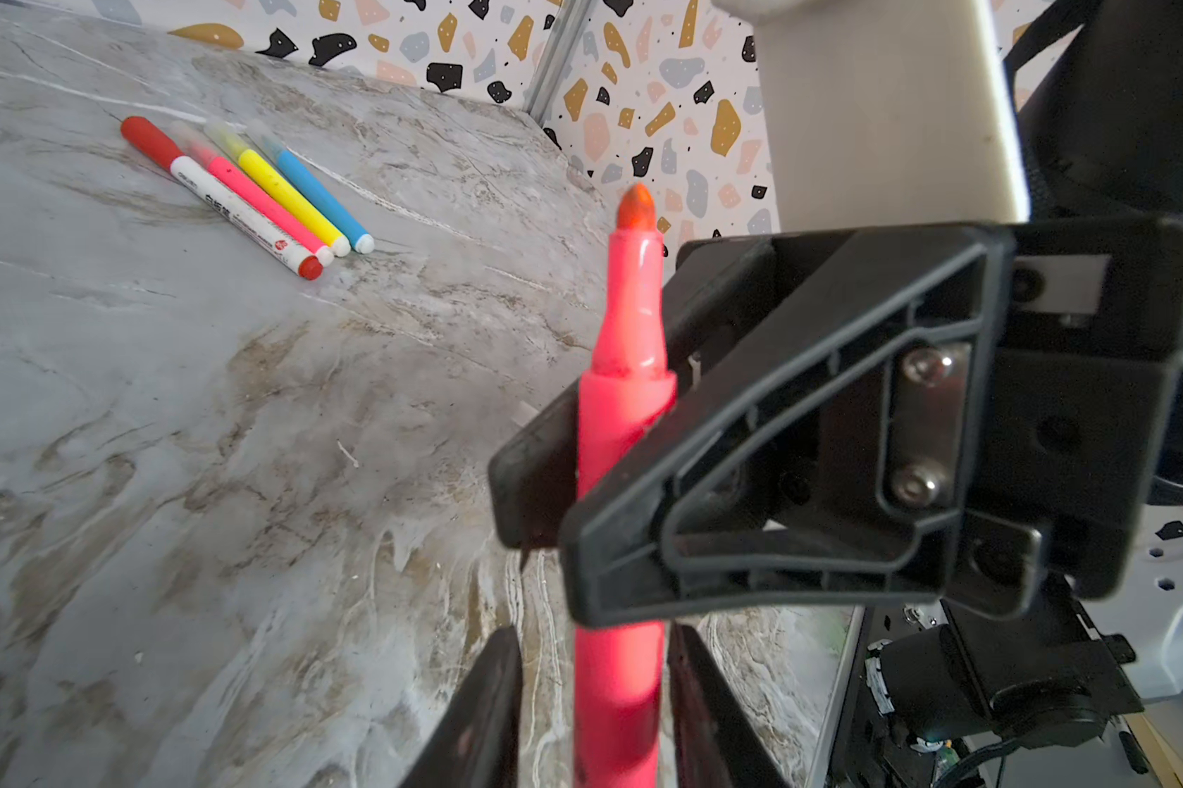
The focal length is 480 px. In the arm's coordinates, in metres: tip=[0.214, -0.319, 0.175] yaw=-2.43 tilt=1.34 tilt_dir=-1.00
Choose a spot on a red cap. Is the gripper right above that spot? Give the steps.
Red cap: pixel (150, 141)
Spot straight below the gripper: (595, 662)
Error right in the image ≈ -0.249 m
Error up in the image ≈ 0.298 m
Image right, in the arm's axes = (cos(yaw), sin(yaw)) = (cos(-2.43), sin(-2.43)) = (-0.757, -0.653)
Image up, in the arm's axes = (-sin(yaw), cos(yaw)) = (0.653, -0.757)
Move = error right × image right + error up × image up = -0.249 × (-0.757, -0.653) + 0.298 × (0.653, -0.757) = (0.383, -0.063) m
Target = tip + move = (0.214, -0.319) + (0.383, -0.063) = (0.597, -0.382) m
Length of the move = √(0.383² + (-0.063)²) = 0.388 m
Lined up (within 0.02 m)? 0.388 ≥ 0.02, so no
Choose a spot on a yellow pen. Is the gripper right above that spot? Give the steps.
Yellow pen: pixel (289, 198)
Spot straight below the gripper: (595, 662)
Error right in the image ≈ -0.170 m
Error up in the image ≈ 0.305 m
Image right, in the arm's axes = (cos(yaw), sin(yaw)) = (cos(-2.43), sin(-2.43)) = (-0.757, -0.653)
Image up, in the arm's axes = (-sin(yaw), cos(yaw)) = (0.653, -0.757)
Move = error right × image right + error up × image up = -0.170 × (-0.757, -0.653) + 0.305 × (0.653, -0.757) = (0.328, -0.120) m
Target = tip + move = (0.214, -0.319) + (0.328, -0.120) = (0.542, -0.439) m
Length of the move = √(0.328² + (-0.120)²) = 0.349 m
Lined up (within 0.02 m)? 0.349 ≥ 0.02, so no
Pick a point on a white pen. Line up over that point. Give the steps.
White pen: pixel (238, 209)
Spot straight below the gripper: (595, 662)
Error right in the image ≈ -0.186 m
Error up in the image ≈ 0.270 m
Image right, in the arm's axes = (cos(yaw), sin(yaw)) = (cos(-2.43), sin(-2.43)) = (-0.757, -0.653)
Image up, in the arm's axes = (-sin(yaw), cos(yaw)) = (0.653, -0.757)
Move = error right × image right + error up × image up = -0.186 × (-0.757, -0.653) + 0.270 × (0.653, -0.757) = (0.317, -0.083) m
Target = tip + move = (0.214, -0.319) + (0.317, -0.083) = (0.531, -0.402) m
Length of the move = √(0.317² + (-0.083)²) = 0.328 m
Lined up to begin with (within 0.02 m)? 0.328 ≥ 0.02, so no
